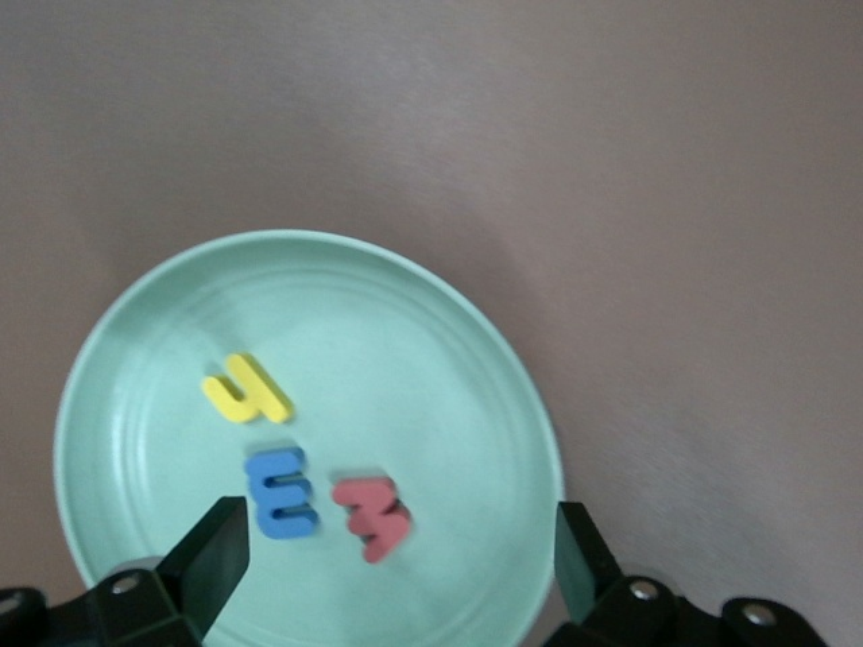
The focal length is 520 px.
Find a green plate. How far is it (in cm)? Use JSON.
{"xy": [405, 339], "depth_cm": 20.5}
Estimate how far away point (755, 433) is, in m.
0.201
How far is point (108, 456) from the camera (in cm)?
21.9
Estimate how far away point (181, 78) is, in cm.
21.2
